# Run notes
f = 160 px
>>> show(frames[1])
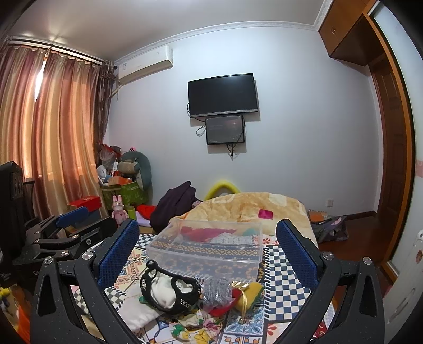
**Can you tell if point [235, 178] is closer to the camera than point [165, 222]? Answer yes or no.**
no

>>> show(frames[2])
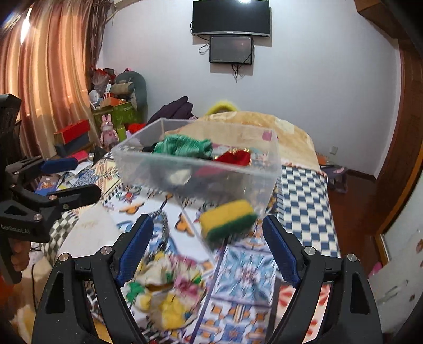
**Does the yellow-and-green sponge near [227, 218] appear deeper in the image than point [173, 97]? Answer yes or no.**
no

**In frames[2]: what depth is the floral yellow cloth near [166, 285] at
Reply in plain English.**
The z-distance from the camera to the floral yellow cloth near [166, 285] is 5.3 in.

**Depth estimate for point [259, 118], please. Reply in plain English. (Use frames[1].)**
Point [259, 118] sits 61.3 in from the camera.

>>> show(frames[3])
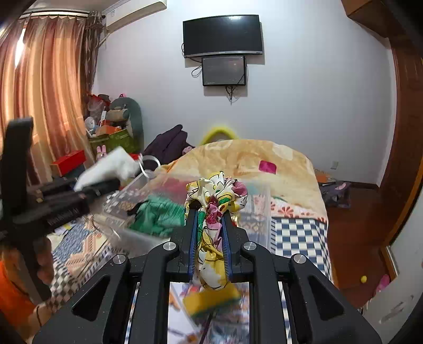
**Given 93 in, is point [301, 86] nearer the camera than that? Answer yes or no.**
yes

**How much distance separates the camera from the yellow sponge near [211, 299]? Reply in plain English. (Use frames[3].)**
The estimated depth of the yellow sponge near [211, 299] from the camera is 5.5 in.

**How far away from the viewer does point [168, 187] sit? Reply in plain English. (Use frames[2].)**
Relative to the camera, point [168, 187] sits at a depth of 9.8 in.

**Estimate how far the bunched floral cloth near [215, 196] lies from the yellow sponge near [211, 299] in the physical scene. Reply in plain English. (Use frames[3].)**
The distance separating the yellow sponge near [211, 299] and the bunched floral cloth near [215, 196] is roughly 4.7 in.

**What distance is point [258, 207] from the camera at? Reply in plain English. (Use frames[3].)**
The range from the camera to point [258, 207] is 11.7 in.

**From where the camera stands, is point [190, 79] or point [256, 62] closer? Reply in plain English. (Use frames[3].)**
From the camera's viewpoint, the closer of point [190, 79] and point [256, 62] is point [256, 62].

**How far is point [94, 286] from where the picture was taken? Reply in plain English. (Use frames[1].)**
From the lens, point [94, 286] is about 1.7 in away.

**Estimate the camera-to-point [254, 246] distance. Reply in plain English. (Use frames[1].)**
Along the camera's viewing axis, point [254, 246] is 16.3 in out.

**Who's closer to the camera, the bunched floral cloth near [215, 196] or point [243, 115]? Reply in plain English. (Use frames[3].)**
Looking at the bunched floral cloth near [215, 196] and point [243, 115], the camera sits closer to the bunched floral cloth near [215, 196].

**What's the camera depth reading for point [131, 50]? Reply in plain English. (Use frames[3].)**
Seen from the camera, point [131, 50] lies at a depth of 52.2 in.

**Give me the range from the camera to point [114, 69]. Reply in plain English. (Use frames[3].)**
The camera is separated from point [114, 69] by 58.0 in.

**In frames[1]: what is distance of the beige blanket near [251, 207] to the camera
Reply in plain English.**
The camera sees the beige blanket near [251, 207] at a depth of 36.0 in.

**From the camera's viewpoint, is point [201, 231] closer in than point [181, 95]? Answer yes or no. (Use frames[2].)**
yes

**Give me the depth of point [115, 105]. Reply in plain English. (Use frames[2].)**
The distance from the camera to point [115, 105] is 53.2 in.

